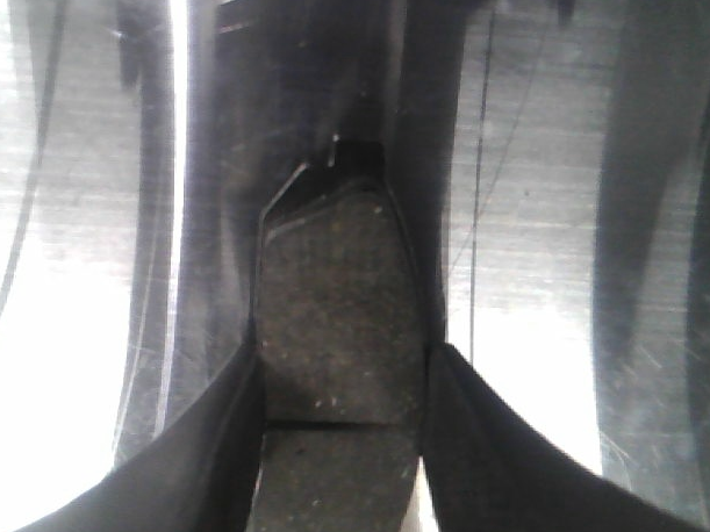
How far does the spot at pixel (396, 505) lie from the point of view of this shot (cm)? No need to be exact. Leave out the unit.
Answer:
12
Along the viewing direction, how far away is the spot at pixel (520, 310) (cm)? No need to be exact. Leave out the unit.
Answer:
13
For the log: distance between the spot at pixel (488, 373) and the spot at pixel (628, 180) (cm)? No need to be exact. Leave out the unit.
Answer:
5
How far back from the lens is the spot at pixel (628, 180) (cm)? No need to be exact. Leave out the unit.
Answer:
12
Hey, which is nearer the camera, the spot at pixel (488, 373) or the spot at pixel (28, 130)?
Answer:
spot at pixel (28, 130)
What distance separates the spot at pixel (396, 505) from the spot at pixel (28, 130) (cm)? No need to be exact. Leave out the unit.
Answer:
11
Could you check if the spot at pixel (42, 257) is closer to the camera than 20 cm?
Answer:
yes
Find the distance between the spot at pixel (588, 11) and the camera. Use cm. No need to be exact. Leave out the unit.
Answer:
11
